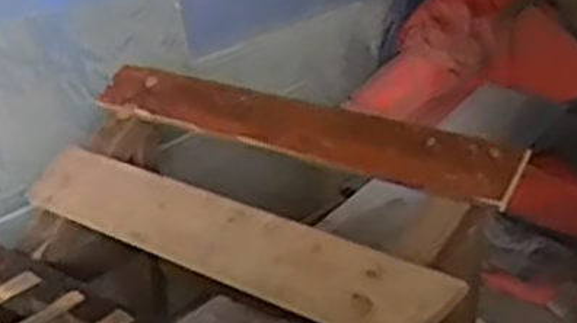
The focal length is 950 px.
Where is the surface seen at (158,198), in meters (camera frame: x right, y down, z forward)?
(-0.170, 0.048, 1.230)

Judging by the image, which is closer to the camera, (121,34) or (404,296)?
(404,296)

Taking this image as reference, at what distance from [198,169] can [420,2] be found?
26.42 inches

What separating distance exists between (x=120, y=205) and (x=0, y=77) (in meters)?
0.48

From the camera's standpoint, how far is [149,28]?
181.0 cm

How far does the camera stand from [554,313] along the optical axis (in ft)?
5.68

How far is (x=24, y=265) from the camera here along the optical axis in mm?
1212

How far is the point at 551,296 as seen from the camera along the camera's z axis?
1791 mm

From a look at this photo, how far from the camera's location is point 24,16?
161.4 cm

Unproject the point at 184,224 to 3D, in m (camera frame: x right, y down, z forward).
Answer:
(-0.130, 0.079, 1.185)

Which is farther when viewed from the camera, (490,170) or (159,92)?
(159,92)

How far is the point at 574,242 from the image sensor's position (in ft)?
6.28

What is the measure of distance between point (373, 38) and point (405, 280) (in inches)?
50.56

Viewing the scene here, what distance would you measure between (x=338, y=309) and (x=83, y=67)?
0.86 m

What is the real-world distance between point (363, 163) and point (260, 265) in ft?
0.57

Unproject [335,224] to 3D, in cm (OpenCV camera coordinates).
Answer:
(10.0, 13.5, 203.5)

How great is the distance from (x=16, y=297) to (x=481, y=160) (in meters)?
0.58

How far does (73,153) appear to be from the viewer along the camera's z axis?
4.302 feet

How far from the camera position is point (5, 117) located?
5.248ft

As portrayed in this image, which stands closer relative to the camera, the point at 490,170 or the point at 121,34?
the point at 490,170

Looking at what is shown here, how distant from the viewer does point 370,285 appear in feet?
3.44

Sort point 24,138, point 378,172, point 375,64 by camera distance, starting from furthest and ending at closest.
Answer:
point 375,64 → point 24,138 → point 378,172

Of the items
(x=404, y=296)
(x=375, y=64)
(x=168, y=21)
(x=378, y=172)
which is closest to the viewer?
(x=404, y=296)
